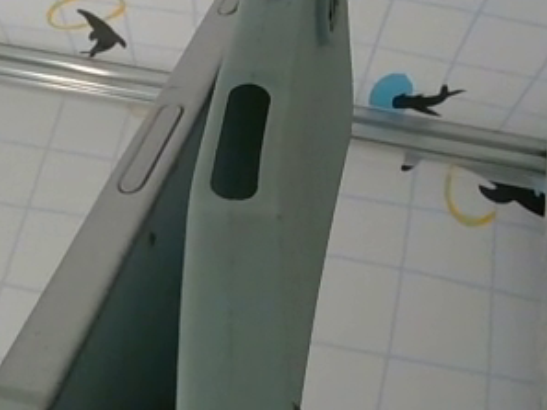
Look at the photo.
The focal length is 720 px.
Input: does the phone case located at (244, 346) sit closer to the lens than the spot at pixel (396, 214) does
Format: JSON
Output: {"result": true}
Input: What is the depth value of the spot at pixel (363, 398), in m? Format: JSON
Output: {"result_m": 0.71}
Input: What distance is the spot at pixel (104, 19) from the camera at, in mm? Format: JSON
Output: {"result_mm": 728}
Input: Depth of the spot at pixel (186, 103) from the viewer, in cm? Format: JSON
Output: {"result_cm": 11}
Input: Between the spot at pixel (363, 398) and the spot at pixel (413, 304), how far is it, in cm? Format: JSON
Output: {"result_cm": 11}
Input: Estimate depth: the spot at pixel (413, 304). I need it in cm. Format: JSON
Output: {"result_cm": 75}
